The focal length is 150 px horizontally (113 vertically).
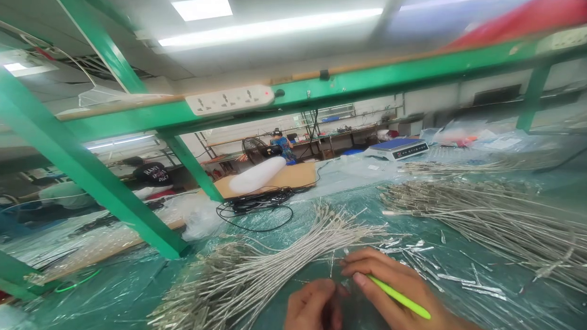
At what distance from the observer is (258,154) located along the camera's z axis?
4.671 feet

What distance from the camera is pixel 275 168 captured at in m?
1.091

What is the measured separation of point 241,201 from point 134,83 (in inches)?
27.67

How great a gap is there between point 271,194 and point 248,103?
0.567m

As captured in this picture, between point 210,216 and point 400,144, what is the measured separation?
3.848ft

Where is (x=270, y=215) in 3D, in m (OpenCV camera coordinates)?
(-0.090, 0.268, 0.598)

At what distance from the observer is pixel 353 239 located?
1.195 feet

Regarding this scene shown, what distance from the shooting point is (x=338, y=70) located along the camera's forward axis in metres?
0.336

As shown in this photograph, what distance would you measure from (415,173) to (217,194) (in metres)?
0.982

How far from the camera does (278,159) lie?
3.970ft

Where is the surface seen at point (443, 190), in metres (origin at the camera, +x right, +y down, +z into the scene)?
(0.476, 0.107, 0.428)

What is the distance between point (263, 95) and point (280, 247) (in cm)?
51.6

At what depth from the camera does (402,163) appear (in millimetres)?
790

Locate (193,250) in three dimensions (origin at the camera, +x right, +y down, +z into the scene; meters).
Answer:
(-0.317, 0.364, 0.493)

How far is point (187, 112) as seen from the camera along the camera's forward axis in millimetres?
352

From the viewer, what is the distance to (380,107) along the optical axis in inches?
136.30

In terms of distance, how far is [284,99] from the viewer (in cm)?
35.6
